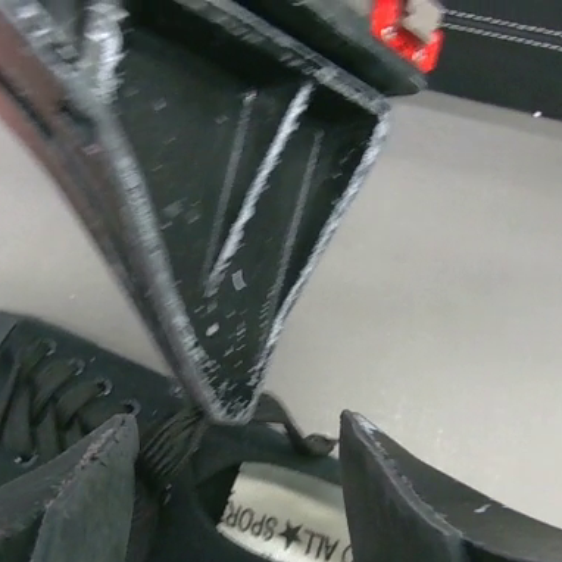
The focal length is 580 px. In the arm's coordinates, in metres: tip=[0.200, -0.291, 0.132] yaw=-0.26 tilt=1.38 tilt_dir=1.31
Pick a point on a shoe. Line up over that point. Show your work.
Shoe: at (240, 523)
Going straight down, the gripper lands at: (236, 427)
Gap right in the picture ~ -0.002 m
Gap up in the picture ~ -0.003 m
Picture right, in the arm's axes = (cos(yaw), sin(yaw)) = (cos(-0.26), sin(-0.26)) = (0.966, -0.257)
Picture up, in the arm's axes = (-sin(yaw), cos(yaw)) = (0.257, 0.966)
Move = gap right * picture right + gap up * picture up = -0.002 * (0.966, -0.257) + (-0.003) * (0.257, 0.966) = (-0.003, -0.002) m
New position = tip + move = (0.200, -0.291) + (-0.003, -0.002) = (0.197, -0.293) m
Distance to move = sqrt((-0.003)**2 + (-0.002)**2) = 0.004 m
Lined up before moving (within 0.02 m)? 0.004 < 0.02, so yes
